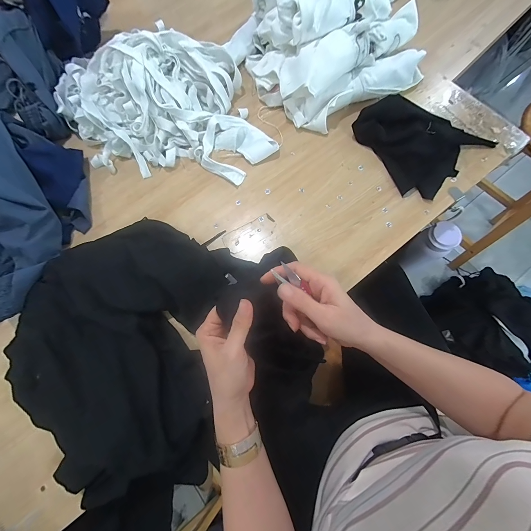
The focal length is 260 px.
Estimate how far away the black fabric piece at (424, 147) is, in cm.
53.5
